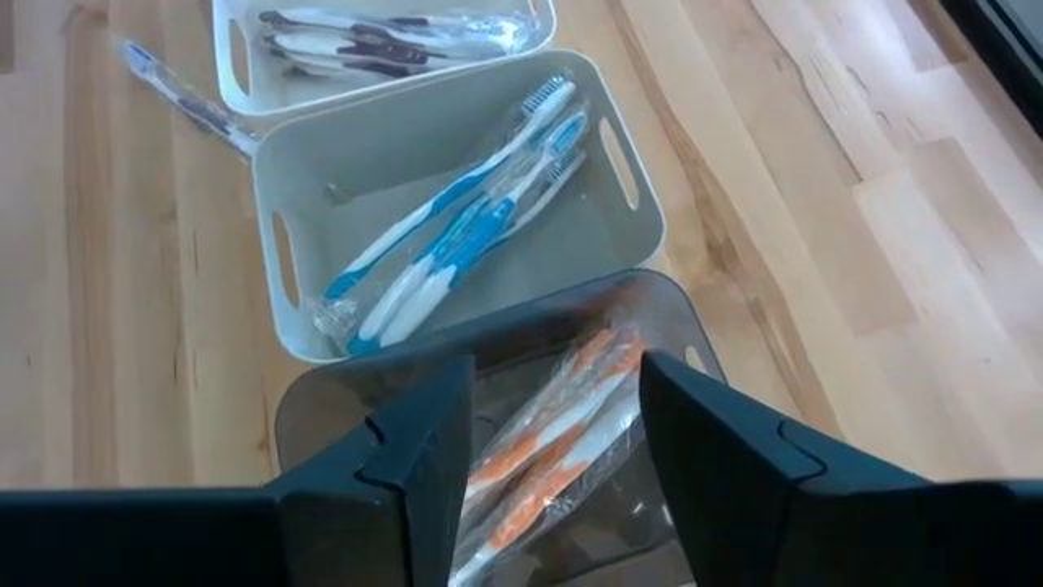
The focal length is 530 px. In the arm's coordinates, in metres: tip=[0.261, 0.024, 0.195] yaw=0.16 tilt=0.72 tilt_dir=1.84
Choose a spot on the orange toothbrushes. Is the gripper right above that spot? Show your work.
Orange toothbrushes: at (546, 426)
Where the gripper would land: (572, 444)
Gap right in the picture ≈ -0.012 m
Gap up in the picture ≈ 0.008 m
Picture right, in the arm's axes = (cos(yaw), sin(yaw)) = (cos(0.16), sin(0.16)) = (0.987, 0.159)
Picture up, in the arm's axes = (-sin(yaw), cos(yaw)) = (-0.159, 0.987)
Move = gap right · picture right + gap up · picture up = -0.012 · (0.987, 0.159) + 0.008 · (-0.159, 0.987) = (-0.013, 0.006) m
Target = tip + move = (0.261, 0.024) + (-0.013, 0.006) = (0.248, 0.030) m
Length of the move = √((-0.013)² + 0.006²) = 0.014 m
Lined up (within 0.02 m)? 0.014 < 0.02, so yes
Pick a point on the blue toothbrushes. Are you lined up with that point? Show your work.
Blue toothbrushes: at (471, 238)
Where the gripper would land: (572, 444)
Gap right in the picture ≈ -0.052 m
Gap up in the picture ≈ 0.111 m
Picture right, in the arm's axes = (cos(yaw), sin(yaw)) = (cos(0.16), sin(0.16)) = (0.987, 0.159)
Picture up, in the arm's axes = (-sin(yaw), cos(yaw)) = (-0.159, 0.987)
Move = gap right · picture right + gap up · picture up = -0.052 · (0.987, 0.159) + 0.111 · (-0.159, 0.987) = (-0.069, 0.101) m
Target = tip + move = (0.261, 0.024) + (-0.069, 0.101) = (0.192, 0.125) m
Length of the move = √((-0.069)² + 0.101²) = 0.122 m
Lined up (within 0.02 m)? 0.122 ≥ 0.02, so no
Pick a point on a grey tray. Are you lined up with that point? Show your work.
Grey tray: at (310, 406)
Where the gripper would land: (572, 444)
Gap right in the picture ≈ -0.121 m
Gap up in the picture ≈ 0.015 m
Picture right, in the arm's axes = (cos(yaw), sin(yaw)) = (cos(0.16), sin(0.16)) = (0.987, 0.159)
Picture up, in the arm's axes = (-sin(yaw), cos(yaw)) = (-0.159, 0.987)
Move = gap right · picture right + gap up · picture up = -0.121 · (0.987, 0.159) + 0.015 · (-0.159, 0.987) = (-0.122, -0.004) m
Target = tip + move = (0.261, 0.024) + (-0.122, -0.004) = (0.139, 0.020) m
Length of the move = √((-0.122)² + (-0.004)²) = 0.122 m
Lined up (within 0.02 m)? 0.122 ≥ 0.02, so no
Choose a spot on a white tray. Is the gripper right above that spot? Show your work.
White tray: at (628, 180)
Where the gripper would land: (572, 444)
Gap right in the picture ≈ 0.036 m
Gap up in the picture ≈ 0.141 m
Picture right, in the arm's axes = (cos(yaw), sin(yaw)) = (cos(0.16), sin(0.16)) = (0.987, 0.159)
Picture up, in the arm's axes = (-sin(yaw), cos(yaw)) = (-0.159, 0.987)
Move = gap right · picture right + gap up · picture up = 0.036 · (0.987, 0.159) + 0.141 · (-0.159, 0.987) = (0.013, 0.145) m
Target = tip + move = (0.261, 0.024) + (0.013, 0.145) = (0.274, 0.169) m
Length of the move = √(0.013² + 0.145²) = 0.146 m
Lined up (within 0.02 m)? 0.146 ≥ 0.02, so no
